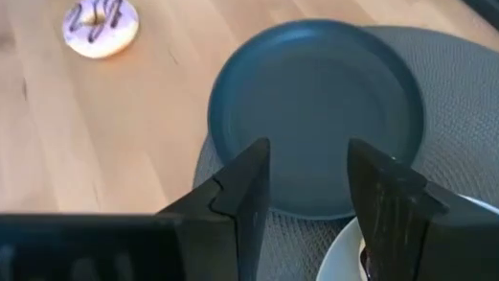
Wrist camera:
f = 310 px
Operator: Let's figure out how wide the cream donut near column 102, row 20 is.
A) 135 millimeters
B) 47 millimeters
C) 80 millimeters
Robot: C)
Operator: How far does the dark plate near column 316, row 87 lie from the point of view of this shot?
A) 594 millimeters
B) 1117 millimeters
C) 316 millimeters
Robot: C)
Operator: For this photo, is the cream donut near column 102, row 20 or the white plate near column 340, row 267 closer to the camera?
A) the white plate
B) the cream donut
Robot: A)
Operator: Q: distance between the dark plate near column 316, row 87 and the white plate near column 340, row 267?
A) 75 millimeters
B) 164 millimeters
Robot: B)
